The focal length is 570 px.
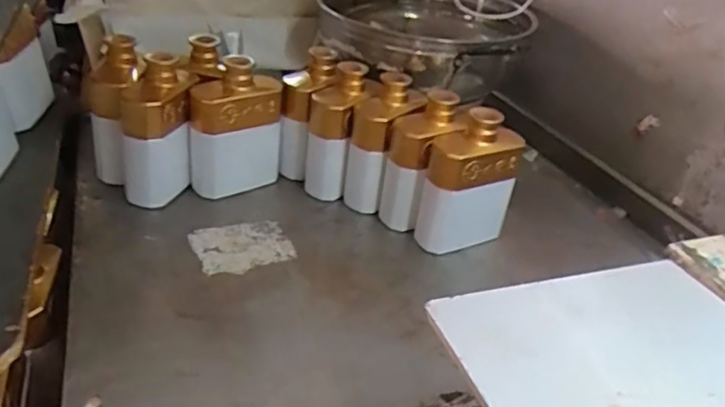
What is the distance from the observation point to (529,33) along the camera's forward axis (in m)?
0.781

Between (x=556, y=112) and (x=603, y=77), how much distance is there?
77 mm

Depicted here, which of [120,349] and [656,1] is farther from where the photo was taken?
[656,1]

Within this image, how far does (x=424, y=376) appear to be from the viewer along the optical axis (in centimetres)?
50.6

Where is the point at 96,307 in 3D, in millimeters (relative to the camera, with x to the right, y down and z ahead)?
(-255, 100, 547)

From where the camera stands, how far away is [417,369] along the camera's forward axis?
20.12 inches

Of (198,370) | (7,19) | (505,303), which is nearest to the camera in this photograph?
(505,303)

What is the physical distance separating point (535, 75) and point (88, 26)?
29.43 inches

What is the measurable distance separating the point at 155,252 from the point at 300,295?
17.2cm

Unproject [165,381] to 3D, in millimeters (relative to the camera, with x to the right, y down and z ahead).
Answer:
(-166, 151, 484)

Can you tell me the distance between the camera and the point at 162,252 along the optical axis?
62.6 cm

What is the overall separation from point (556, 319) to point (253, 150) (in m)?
0.449

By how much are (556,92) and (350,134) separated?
0.333 meters

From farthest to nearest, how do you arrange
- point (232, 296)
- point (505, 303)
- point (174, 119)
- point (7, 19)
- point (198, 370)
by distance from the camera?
point (7, 19), point (174, 119), point (232, 296), point (198, 370), point (505, 303)

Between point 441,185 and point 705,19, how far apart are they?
1.219 feet

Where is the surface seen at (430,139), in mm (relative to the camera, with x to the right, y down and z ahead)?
(75, -70, 630)

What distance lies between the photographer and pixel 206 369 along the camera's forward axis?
19.71 inches

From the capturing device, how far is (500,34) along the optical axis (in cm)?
79.2

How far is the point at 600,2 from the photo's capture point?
2.475 feet

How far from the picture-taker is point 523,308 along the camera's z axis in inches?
17.80

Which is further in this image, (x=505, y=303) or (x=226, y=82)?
(x=226, y=82)

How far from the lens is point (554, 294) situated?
44.4cm

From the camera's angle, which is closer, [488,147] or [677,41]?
[488,147]
